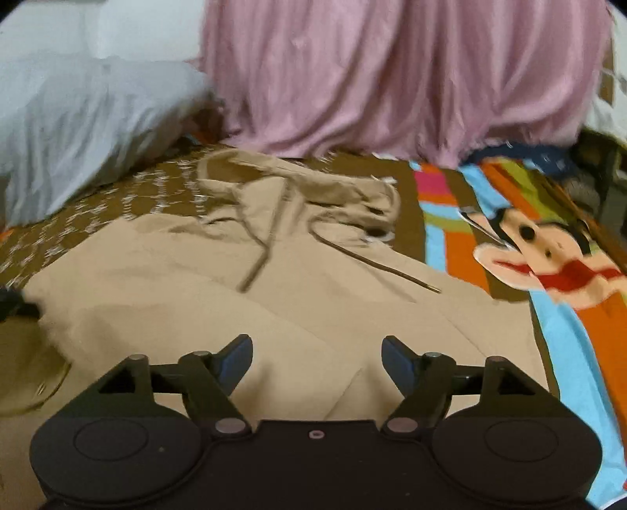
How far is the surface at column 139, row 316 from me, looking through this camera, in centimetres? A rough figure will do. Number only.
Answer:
25
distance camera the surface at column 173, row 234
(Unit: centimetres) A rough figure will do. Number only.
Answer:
39
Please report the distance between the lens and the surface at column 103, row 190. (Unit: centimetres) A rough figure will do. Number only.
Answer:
56
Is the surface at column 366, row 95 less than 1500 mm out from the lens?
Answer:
yes
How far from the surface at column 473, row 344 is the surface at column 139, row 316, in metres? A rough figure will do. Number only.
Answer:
0.33
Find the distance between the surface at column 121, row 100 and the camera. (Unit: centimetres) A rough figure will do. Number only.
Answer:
55
